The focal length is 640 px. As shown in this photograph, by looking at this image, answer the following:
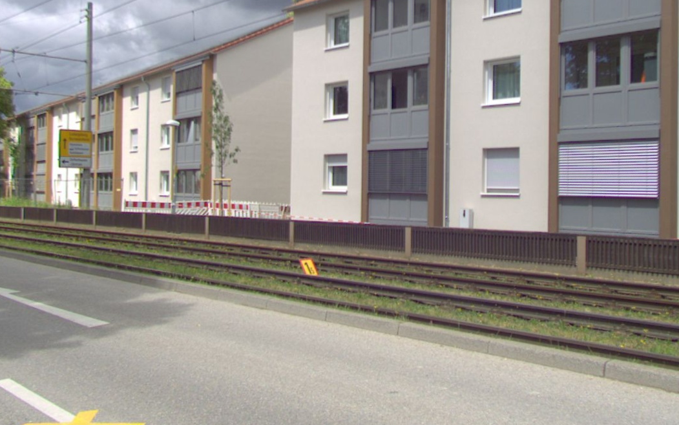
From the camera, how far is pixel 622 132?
52.0ft

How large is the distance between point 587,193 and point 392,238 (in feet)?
18.7

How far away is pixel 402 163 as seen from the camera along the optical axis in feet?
76.5

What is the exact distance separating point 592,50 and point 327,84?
34.0 ft

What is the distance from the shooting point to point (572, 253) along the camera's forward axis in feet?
38.5

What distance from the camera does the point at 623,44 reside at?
52.3 feet

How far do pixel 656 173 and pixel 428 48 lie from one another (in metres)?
8.01

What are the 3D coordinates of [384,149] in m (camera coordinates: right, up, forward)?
(1.51, 2.06, 21.43)

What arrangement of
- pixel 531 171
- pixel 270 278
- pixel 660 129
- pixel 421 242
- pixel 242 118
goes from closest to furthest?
pixel 270 278 < pixel 421 242 < pixel 660 129 < pixel 531 171 < pixel 242 118

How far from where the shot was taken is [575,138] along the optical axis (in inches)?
659

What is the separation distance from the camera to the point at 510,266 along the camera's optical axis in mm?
12599

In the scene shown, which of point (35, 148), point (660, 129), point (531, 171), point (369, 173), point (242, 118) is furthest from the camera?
point (35, 148)

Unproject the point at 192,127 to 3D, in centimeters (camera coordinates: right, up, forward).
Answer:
(-800, 450, 3519)

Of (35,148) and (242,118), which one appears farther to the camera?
(35,148)

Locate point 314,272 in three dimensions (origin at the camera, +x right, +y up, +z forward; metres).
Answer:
(-0.45, -1.08, 12.14)

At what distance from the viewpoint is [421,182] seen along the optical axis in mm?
20513

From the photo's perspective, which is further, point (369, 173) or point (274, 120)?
point (274, 120)

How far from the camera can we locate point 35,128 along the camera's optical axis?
185ft

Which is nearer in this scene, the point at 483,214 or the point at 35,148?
the point at 483,214

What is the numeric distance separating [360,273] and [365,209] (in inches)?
399

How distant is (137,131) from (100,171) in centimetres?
621

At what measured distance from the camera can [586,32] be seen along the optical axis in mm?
16442

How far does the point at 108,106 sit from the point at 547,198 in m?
32.7
